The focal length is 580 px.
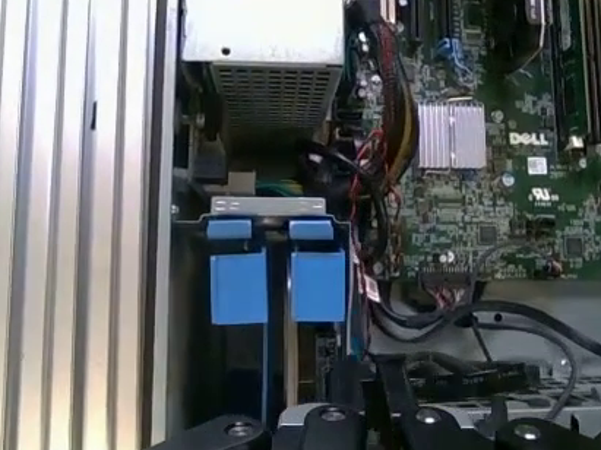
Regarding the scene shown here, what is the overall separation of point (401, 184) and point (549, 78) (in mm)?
126

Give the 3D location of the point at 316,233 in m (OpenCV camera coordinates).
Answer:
(0.006, 0.003, 0.218)

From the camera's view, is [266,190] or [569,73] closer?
[266,190]

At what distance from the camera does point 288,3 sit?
0.221 metres

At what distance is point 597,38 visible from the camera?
378 mm

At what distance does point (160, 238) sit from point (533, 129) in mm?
273

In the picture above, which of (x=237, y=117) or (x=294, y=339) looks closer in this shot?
(x=294, y=339)

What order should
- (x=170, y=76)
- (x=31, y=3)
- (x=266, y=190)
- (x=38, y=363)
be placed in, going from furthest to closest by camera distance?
(x=31, y=3) > (x=38, y=363) > (x=266, y=190) > (x=170, y=76)

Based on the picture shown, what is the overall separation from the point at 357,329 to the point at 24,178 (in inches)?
9.12

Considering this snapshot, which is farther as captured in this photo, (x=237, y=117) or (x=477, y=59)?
(x=477, y=59)

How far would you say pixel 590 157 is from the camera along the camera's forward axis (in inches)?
14.74

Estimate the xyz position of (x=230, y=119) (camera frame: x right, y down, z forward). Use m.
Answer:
(-0.035, -0.053, 0.291)

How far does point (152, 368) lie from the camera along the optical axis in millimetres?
203

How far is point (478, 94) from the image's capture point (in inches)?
14.71

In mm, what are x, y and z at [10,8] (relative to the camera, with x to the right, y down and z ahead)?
(-190, -143, 379)

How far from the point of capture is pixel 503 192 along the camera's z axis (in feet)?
1.212

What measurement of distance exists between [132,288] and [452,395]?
7.96 inches

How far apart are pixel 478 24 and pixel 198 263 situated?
26.3 cm

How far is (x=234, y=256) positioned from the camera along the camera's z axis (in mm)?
219

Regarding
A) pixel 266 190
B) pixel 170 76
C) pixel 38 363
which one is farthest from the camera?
pixel 38 363

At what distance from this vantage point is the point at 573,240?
1.218 feet

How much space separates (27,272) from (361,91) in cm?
23.5

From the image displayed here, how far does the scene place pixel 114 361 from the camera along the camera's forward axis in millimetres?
362
